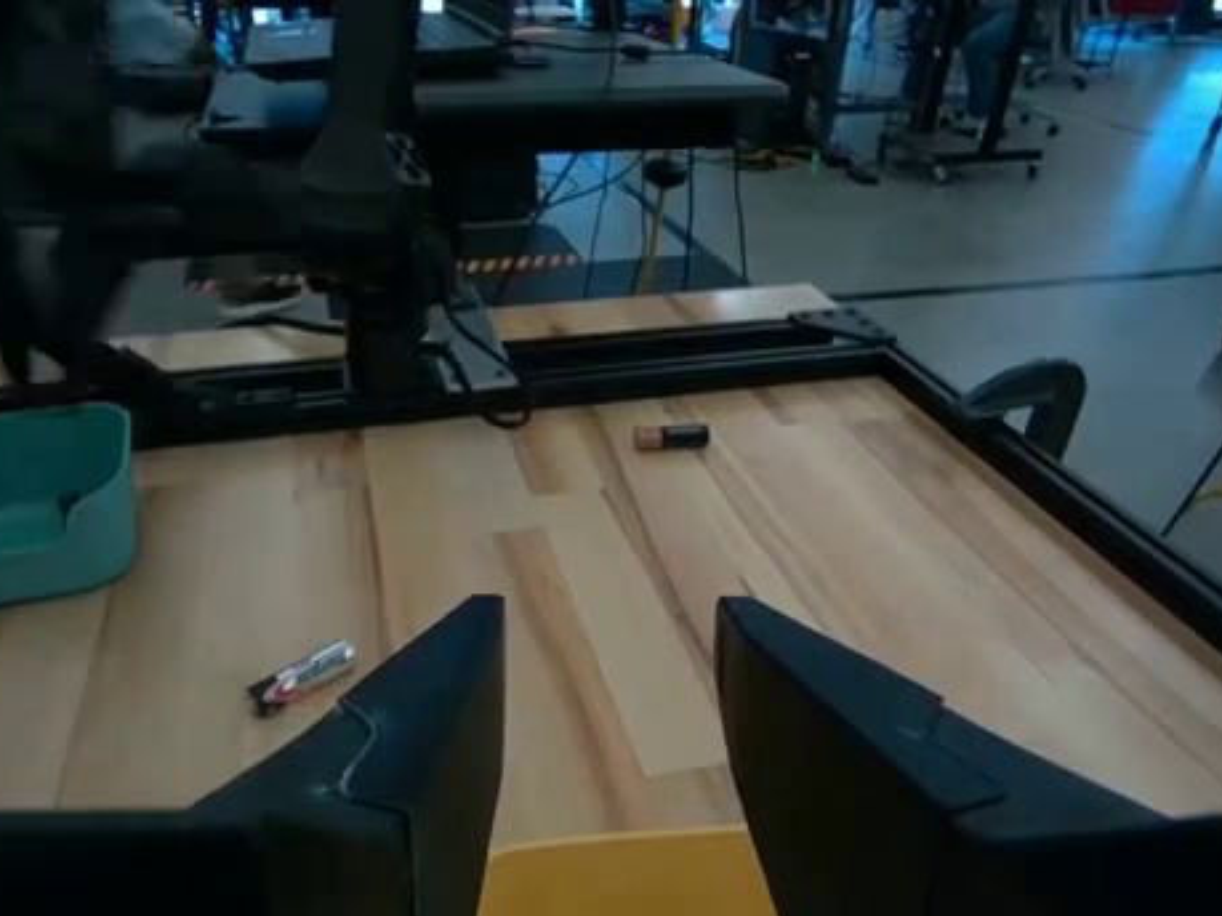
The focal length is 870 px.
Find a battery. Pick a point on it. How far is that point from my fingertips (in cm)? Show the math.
Where the fingertips would meet: pixel (606, 633), depth ~ 10.9 cm
Battery: pixel (328, 664), depth ~ 39.1 cm
Forward = object depth - fingertip depth = 39.1 - 10.9 = 28.2 cm
Right of the fingertips ~ -9.8 cm
Down from the fingertips ~ 6.2 cm
Straight-line distance = sqrt(forward**2 + right**2 + down**2) = sqrt(28.2**2 + (-9.8)**2 + 6.2**2) = 30.5 cm
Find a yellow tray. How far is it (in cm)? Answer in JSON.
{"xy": [640, 893], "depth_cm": 27.1}
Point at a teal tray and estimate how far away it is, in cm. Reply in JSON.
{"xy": [1, 488], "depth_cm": 47.9}
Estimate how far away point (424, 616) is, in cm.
42.7
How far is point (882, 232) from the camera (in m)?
3.60
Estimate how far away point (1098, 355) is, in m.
2.65
